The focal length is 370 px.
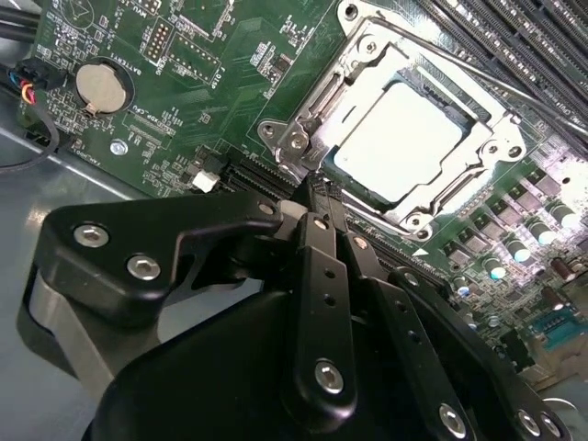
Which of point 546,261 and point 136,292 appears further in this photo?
point 546,261

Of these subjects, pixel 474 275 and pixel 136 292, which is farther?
pixel 474 275

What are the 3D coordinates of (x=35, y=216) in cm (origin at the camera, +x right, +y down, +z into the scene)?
(-10.0, -0.1, 14.0)

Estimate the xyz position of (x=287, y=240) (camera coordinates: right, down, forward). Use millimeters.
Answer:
(-2, 7, 112)

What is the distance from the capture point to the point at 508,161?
162 mm

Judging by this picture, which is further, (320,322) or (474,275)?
(474,275)

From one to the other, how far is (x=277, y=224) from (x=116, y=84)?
94 millimetres

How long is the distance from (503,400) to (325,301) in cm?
4.5

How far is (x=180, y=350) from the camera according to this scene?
0.063 meters

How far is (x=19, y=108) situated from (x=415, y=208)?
0.184 metres

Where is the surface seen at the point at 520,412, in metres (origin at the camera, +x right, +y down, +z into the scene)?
(0.049, 0.042, 0.078)

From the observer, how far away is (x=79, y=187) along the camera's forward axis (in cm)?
16.2

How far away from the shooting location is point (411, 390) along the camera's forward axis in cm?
6.8

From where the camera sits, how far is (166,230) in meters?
0.082

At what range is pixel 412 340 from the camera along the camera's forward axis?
8.2cm

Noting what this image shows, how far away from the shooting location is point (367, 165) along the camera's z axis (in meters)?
0.158

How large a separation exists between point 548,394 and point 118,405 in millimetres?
241

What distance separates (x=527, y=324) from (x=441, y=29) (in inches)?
7.22

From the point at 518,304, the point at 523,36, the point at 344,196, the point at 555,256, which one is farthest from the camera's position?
the point at 518,304

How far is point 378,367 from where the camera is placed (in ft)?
0.260

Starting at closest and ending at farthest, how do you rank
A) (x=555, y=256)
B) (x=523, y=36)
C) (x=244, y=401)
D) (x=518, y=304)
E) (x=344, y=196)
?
(x=244, y=401), (x=523, y=36), (x=344, y=196), (x=555, y=256), (x=518, y=304)

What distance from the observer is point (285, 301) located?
85 mm

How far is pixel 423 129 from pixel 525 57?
45 millimetres
